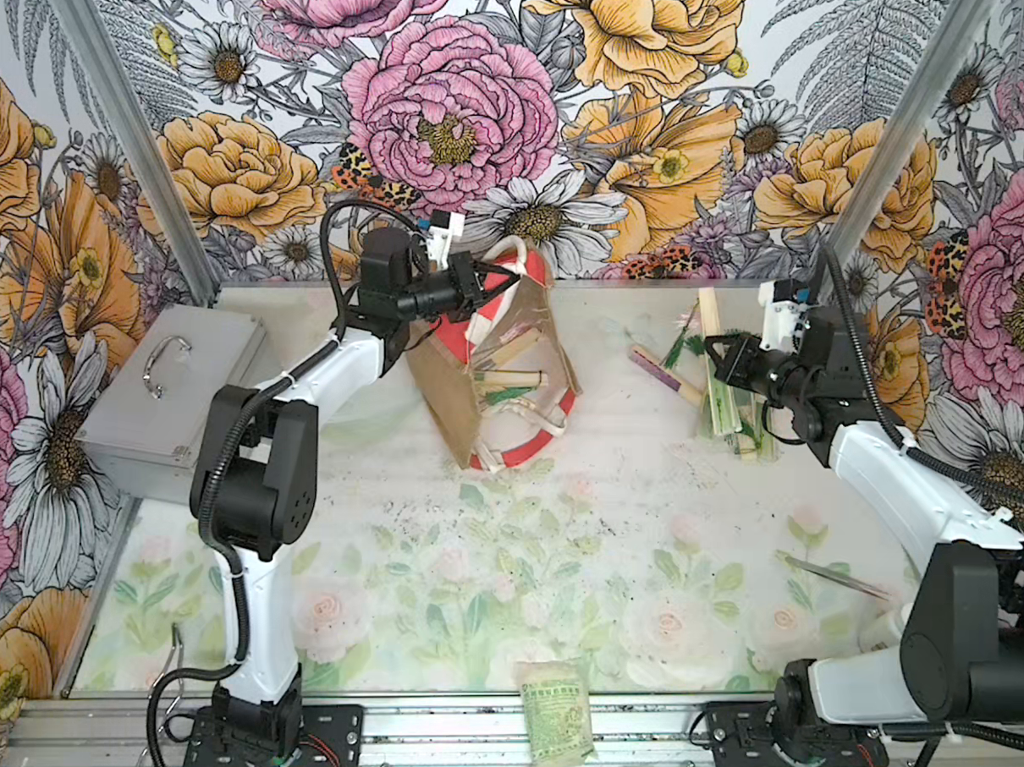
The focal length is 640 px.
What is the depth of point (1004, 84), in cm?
83.5
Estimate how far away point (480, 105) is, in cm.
99.5
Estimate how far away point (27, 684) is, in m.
0.79
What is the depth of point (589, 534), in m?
0.92
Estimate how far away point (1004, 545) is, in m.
0.46
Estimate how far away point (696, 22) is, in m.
0.91
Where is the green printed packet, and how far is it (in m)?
(557, 693), 0.763 m
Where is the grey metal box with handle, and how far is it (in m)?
(143, 431), 0.859 m
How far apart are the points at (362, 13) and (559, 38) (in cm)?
27.9
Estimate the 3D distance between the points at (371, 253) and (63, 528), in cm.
56.6
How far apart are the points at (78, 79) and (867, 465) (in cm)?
107.5
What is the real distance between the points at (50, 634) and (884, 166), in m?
1.39
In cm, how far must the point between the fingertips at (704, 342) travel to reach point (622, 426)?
22.5
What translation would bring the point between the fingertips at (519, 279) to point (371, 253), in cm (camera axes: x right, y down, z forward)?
-17.7, -1.6, -13.8
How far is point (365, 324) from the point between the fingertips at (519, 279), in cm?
23.8
